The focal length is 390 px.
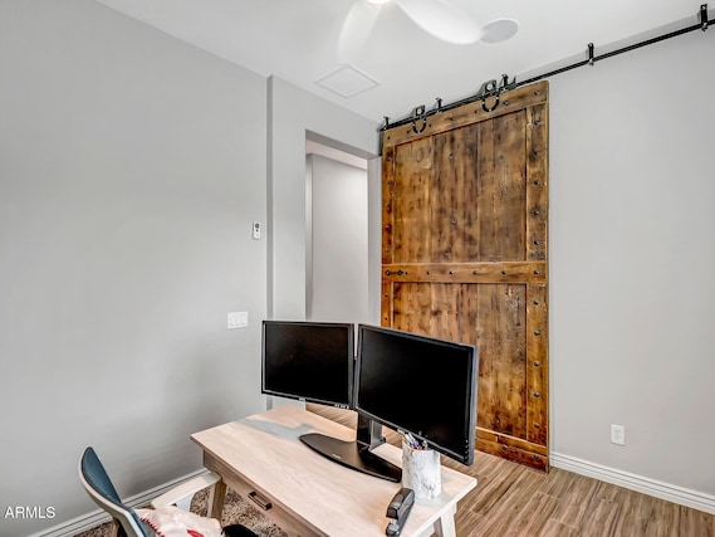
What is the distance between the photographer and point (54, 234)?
1.88 metres

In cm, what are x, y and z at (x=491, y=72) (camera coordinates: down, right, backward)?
(-136, 93, -265)

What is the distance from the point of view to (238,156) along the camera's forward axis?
102 inches

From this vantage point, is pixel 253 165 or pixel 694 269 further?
pixel 253 165

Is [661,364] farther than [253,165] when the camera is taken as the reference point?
No

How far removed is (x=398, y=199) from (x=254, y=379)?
1.88 meters

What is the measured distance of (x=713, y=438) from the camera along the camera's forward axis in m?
1.99

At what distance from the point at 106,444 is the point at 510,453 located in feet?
8.10

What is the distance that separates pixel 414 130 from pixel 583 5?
1.48 meters

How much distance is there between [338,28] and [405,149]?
4.29 feet

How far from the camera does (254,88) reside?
2.69 meters

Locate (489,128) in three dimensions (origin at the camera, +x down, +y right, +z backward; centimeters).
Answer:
(-103, 97, -281)

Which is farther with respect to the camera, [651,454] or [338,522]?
[651,454]

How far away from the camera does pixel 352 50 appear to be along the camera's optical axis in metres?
2.40

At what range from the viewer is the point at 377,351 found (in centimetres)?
147

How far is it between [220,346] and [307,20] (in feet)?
6.55

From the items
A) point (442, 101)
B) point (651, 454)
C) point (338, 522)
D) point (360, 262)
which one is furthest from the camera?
point (360, 262)

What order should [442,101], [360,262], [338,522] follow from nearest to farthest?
[338,522] → [442,101] → [360,262]

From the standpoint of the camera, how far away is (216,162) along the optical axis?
8.16 ft

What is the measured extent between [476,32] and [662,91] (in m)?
1.12

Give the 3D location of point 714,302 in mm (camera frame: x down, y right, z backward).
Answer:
(180, 1898, -1999)

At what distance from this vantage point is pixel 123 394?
2.08 metres

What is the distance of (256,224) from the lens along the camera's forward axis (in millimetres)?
2700
